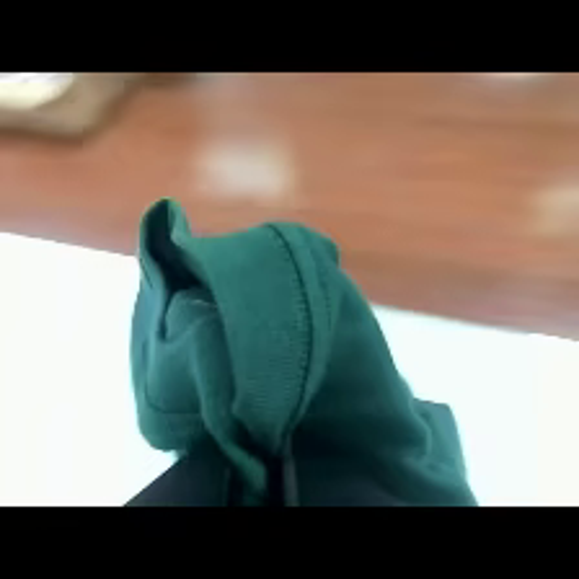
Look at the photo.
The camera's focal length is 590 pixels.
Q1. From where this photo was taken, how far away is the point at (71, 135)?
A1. 867 millimetres.

